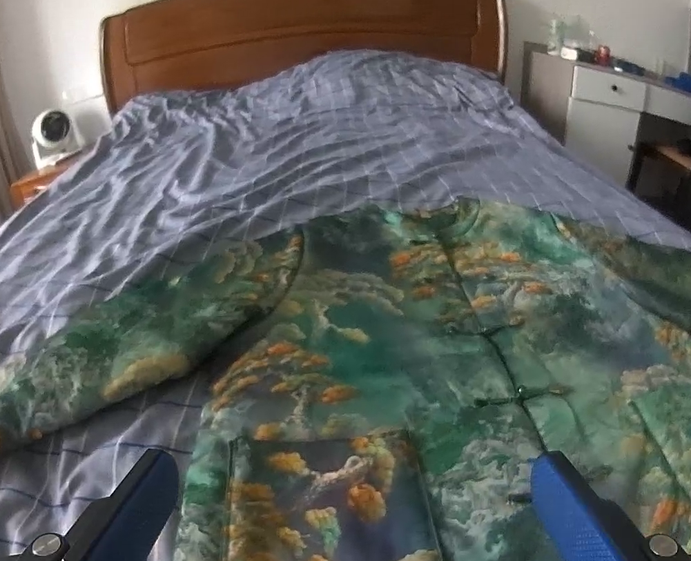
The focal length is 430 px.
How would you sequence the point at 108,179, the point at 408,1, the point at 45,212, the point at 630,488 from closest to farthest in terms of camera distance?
the point at 630,488 → the point at 45,212 → the point at 108,179 → the point at 408,1

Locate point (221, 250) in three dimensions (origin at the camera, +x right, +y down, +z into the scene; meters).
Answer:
(-0.171, -0.044, 0.571)

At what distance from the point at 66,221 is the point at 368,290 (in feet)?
2.238

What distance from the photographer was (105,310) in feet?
1.415

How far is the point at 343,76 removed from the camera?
1416mm

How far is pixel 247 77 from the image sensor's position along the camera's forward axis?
166.9 centimetres

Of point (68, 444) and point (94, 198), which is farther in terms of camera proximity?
point (94, 198)

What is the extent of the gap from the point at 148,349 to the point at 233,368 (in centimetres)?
8.5

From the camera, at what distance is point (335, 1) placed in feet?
5.121

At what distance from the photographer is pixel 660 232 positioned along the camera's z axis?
59.3 centimetres

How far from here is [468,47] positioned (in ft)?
5.540

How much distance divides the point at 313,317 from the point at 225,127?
43.86 inches

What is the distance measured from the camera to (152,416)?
1.096 ft

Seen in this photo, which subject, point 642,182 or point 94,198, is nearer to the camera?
point 94,198

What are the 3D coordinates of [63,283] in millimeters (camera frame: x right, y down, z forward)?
(-424, -8, 539)

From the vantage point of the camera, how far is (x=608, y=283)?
1.500 feet

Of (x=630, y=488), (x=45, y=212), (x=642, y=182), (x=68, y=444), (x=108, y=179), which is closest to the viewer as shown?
(x=630, y=488)

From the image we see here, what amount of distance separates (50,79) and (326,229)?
2.130 m

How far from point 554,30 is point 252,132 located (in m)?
1.576

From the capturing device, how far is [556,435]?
0.931ft

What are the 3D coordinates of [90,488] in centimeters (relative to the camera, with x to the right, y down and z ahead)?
(-21.3, 16.4, 27.3)

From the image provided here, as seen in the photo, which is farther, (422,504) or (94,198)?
(94,198)

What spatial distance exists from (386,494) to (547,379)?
0.179 m
